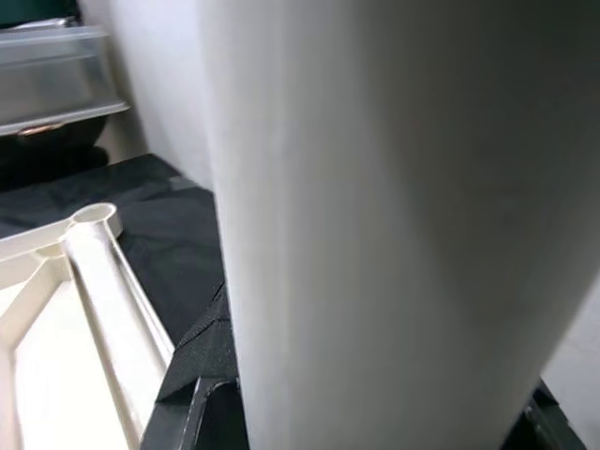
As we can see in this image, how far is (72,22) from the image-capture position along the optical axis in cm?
68.6

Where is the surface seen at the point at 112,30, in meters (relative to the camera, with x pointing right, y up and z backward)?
(-0.335, 0.338, -0.661)

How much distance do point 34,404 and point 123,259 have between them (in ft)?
0.503

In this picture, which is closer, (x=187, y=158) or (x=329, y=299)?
(x=329, y=299)

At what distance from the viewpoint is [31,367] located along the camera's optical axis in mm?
316

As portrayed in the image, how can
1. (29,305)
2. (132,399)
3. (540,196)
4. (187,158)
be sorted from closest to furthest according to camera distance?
(540,196)
(132,399)
(29,305)
(187,158)

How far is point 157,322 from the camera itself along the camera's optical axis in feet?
1.063

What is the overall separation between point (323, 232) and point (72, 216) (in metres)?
0.542

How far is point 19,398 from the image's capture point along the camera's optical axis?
11.43 inches

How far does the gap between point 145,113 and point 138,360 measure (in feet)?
1.782

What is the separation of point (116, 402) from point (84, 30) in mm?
680

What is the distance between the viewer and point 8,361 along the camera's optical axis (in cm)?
31.9

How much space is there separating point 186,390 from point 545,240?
0.060 m

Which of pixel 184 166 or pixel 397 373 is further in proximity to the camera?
pixel 184 166

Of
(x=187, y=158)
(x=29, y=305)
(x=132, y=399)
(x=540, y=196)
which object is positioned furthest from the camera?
(x=187, y=158)

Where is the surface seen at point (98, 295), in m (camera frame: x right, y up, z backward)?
(-0.187, -0.068, -0.346)

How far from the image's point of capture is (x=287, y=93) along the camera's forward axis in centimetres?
4.2

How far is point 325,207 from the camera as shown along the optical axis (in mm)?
47

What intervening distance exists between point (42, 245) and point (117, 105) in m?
0.384

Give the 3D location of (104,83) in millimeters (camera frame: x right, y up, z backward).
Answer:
(-377, 265, -718)

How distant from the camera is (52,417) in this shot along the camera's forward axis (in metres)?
0.276

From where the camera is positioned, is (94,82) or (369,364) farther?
(94,82)

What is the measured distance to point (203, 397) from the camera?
0.206 feet
